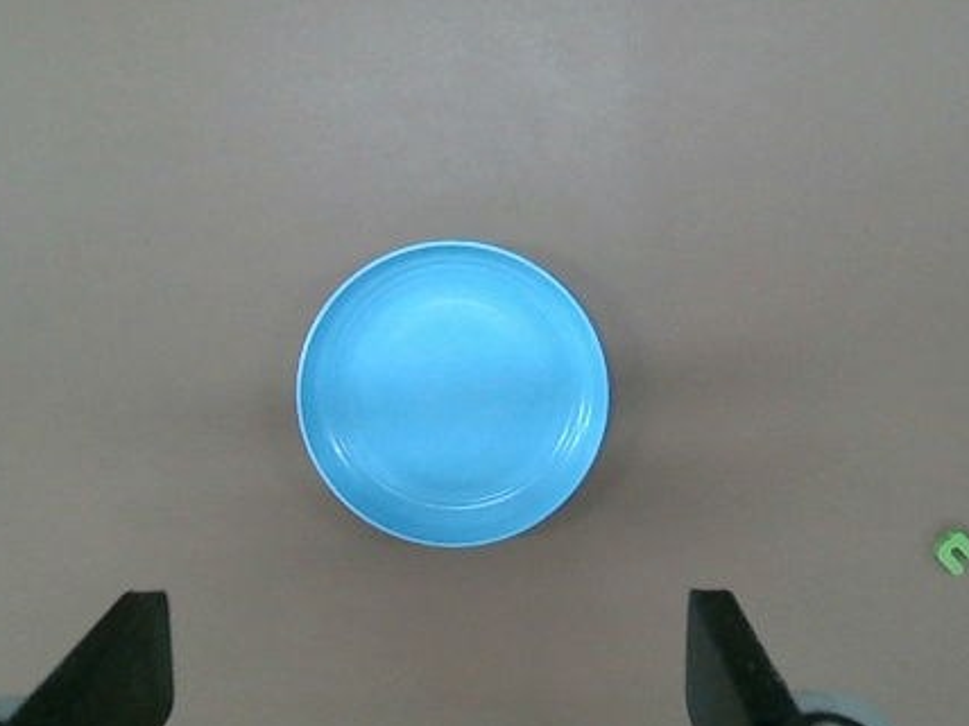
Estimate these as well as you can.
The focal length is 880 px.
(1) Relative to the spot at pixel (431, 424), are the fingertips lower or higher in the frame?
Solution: lower
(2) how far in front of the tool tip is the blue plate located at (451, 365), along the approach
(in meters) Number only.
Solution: 0.41
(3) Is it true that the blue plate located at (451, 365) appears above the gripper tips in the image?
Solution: yes
